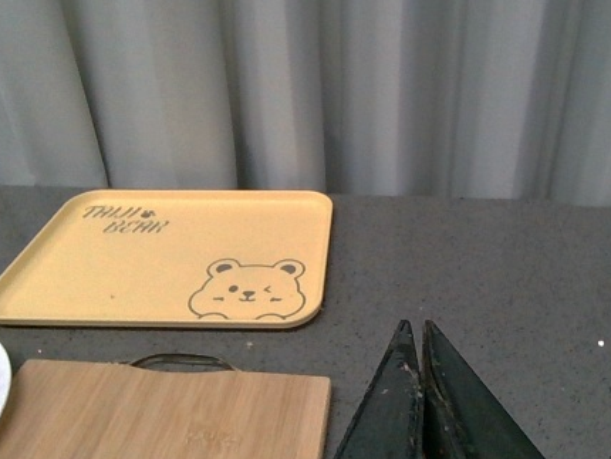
Operator: What's the camera depth reading for the spot at pixel 384,425? (in cm) Use a full sentence.
Robot: From where the picture was taken, the spot at pixel 384,425 is about 7.3cm away.
Operator: Is the spot at pixel 247,458 at a shallower depth than the spot at pixel 91,202?
Robot: yes
Operator: What is the distance between the camera and the spot at pixel 570,213? (in cm) Use a full sentence.
Robot: From where the picture was taken, the spot at pixel 570,213 is about 63.6cm away.
